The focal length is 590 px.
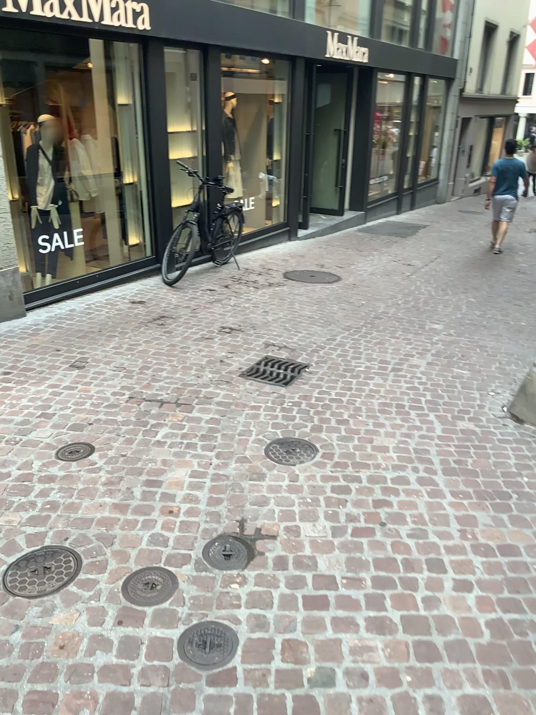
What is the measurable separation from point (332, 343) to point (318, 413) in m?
1.34

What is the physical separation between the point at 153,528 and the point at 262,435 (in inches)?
39.0

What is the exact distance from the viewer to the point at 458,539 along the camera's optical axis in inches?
98.6

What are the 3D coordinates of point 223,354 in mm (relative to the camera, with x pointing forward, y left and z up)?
(4633, 340, -39)

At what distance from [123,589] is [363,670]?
3.00 feet

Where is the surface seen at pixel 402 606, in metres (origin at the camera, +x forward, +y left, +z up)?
(2.15, -0.49, -0.93)

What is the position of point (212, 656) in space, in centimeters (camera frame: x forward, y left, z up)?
(194, 18, -100)

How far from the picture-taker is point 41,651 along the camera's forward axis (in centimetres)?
194

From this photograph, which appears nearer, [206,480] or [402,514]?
[402,514]

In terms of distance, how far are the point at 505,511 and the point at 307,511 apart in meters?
0.90

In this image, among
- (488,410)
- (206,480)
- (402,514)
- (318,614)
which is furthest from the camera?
(488,410)

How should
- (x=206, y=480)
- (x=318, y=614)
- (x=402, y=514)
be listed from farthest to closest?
(x=206, y=480) > (x=402, y=514) > (x=318, y=614)

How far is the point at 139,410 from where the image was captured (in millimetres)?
3662

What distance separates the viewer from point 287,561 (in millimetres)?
2381

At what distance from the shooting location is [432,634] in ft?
6.65

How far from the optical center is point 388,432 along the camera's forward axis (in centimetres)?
343

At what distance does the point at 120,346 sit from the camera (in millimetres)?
4730

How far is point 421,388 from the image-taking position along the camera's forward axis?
159 inches

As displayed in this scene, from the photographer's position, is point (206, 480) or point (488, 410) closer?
point (206, 480)

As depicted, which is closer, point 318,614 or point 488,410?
point 318,614

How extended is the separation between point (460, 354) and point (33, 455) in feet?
10.4

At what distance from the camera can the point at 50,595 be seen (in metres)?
2.19

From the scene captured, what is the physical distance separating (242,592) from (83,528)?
0.78m
